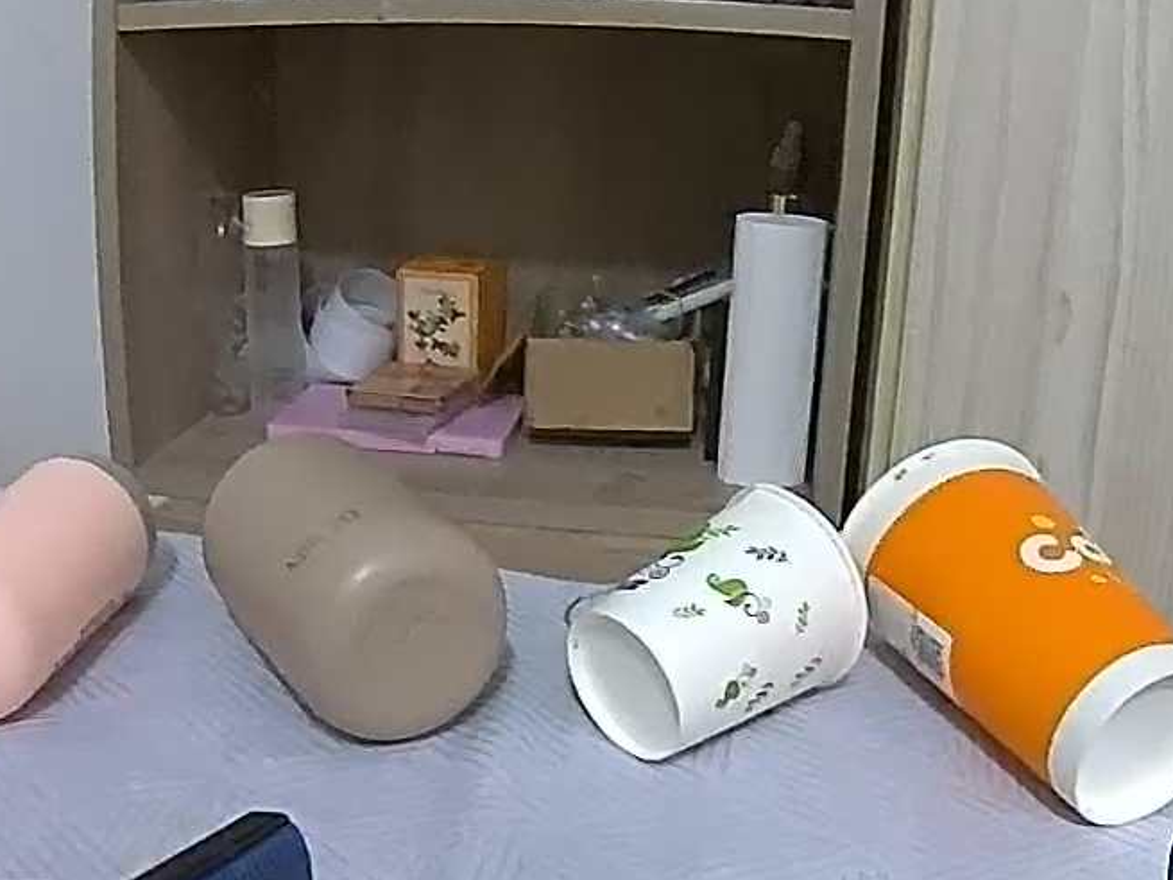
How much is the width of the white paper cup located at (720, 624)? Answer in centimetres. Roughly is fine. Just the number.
6

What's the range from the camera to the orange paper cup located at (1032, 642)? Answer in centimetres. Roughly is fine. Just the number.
41

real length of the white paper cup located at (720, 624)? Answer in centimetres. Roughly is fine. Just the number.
10

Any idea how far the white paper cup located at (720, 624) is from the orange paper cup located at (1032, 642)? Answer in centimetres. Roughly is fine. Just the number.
10

